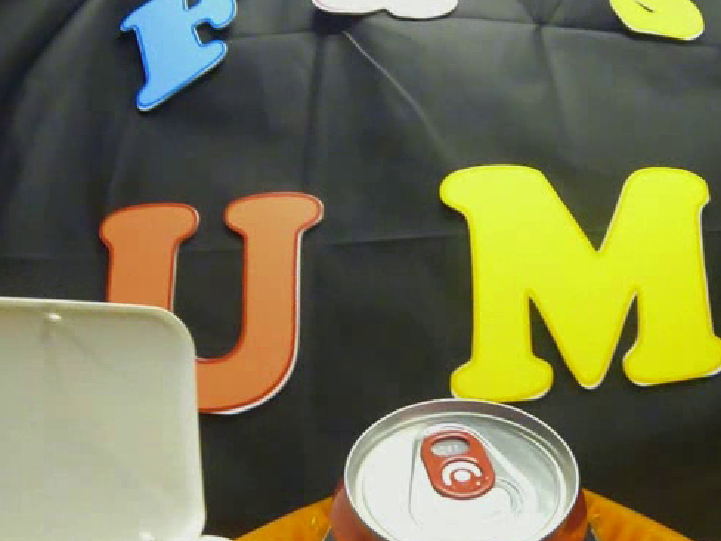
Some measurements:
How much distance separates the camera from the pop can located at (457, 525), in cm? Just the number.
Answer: 8.8
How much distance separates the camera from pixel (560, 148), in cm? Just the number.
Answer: 50.6
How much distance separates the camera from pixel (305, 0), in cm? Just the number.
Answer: 63.5
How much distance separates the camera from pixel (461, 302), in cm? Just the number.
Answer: 49.0
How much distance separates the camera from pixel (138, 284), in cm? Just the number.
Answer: 56.0
